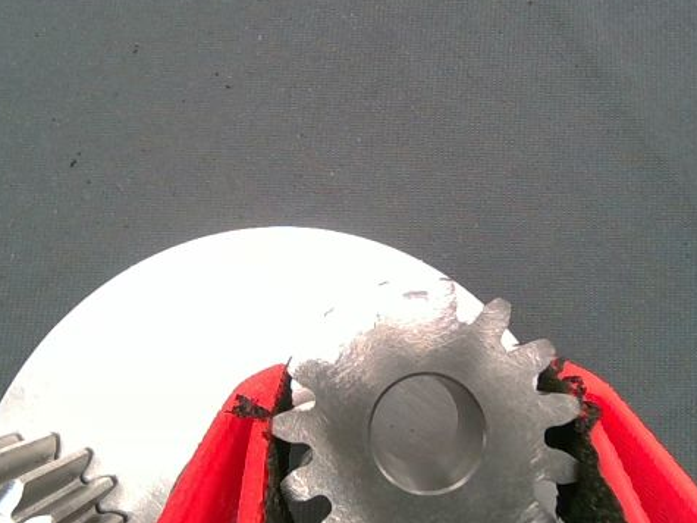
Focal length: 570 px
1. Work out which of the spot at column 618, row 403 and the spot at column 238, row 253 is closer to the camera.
the spot at column 618, row 403
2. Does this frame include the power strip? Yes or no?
no
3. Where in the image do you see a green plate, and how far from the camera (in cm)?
green plate not visible
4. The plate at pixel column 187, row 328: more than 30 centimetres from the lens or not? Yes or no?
no
